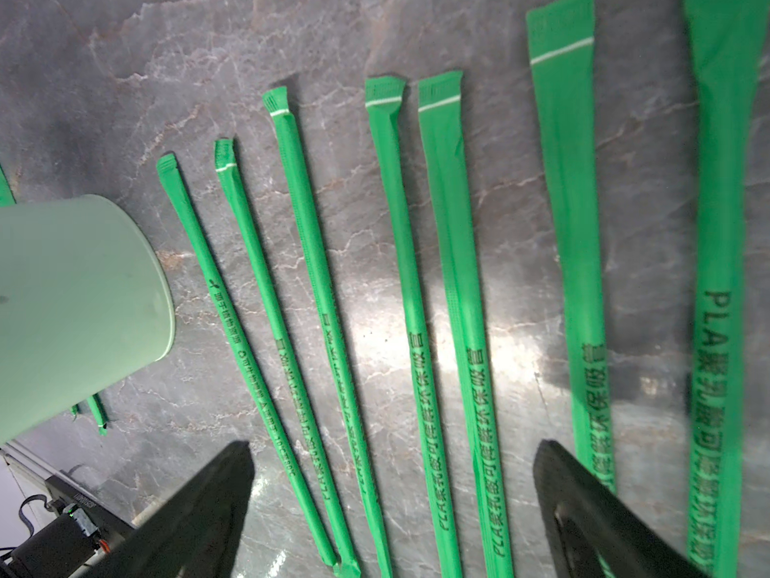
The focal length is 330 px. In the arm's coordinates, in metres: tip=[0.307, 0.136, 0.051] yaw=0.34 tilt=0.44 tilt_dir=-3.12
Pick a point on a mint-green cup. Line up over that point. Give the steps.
Mint-green cup: pixel (45, 312)
Spot straight below the gripper: (429, 389)
Offset right in the image ~ -0.165 m
Offset up in the image ~ 0.016 m
Image right, in the arm's axes = (cos(yaw), sin(yaw)) = (cos(0.34), sin(0.34)) = (0.943, 0.333)
Image up, in the arm's axes = (-sin(yaw), cos(yaw)) = (-0.333, 0.943)
Move = offset right * image right + offset up * image up = -0.165 * (0.943, 0.333) + 0.016 * (-0.333, 0.943) = (-0.161, -0.040) m
Target = tip + move = (0.307, 0.136) + (-0.161, -0.040) = (0.146, 0.096) m
Length of the move = sqrt((-0.161)**2 + (-0.040)**2) = 0.166 m
Lined up already (within 0.02 m)? 0.166 >= 0.02, so no
